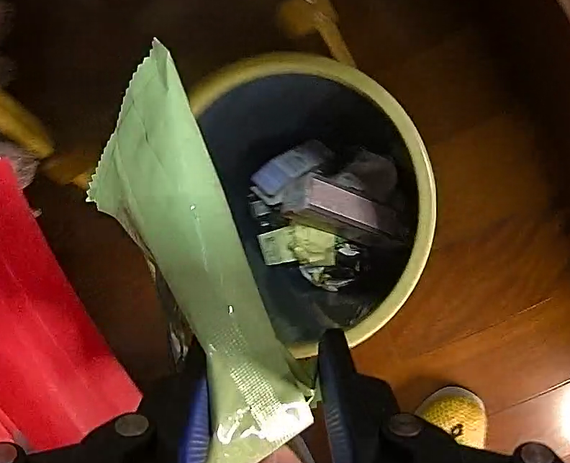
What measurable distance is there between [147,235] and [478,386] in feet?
1.835

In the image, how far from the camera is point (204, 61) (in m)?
0.608

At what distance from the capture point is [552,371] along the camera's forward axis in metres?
0.503

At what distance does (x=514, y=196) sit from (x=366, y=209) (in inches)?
8.69

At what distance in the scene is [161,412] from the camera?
0.081 meters

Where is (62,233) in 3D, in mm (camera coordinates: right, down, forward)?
(-406, 5, 741)

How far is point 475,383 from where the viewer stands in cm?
53.3

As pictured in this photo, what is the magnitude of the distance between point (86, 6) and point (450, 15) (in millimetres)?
608

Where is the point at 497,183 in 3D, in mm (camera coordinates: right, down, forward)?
(265, -59, 508)

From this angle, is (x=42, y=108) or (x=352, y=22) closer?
(x=352, y=22)

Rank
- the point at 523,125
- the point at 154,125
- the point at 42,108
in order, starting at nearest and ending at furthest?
the point at 154,125 → the point at 523,125 → the point at 42,108

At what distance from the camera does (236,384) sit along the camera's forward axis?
0.330ft

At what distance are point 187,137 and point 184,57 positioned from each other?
0.582 meters

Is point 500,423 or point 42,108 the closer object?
point 500,423

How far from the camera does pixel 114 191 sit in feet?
0.353

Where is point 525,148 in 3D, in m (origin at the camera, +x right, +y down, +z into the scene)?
(0.300, -0.102, 0.491)

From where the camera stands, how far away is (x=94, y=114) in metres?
0.670

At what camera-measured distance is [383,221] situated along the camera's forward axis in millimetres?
429

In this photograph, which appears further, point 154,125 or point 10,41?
point 10,41

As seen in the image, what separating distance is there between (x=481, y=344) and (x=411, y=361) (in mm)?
96

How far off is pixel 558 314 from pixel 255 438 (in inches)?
21.25

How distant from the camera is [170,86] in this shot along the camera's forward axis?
0.101 meters

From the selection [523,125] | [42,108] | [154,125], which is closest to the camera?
[154,125]
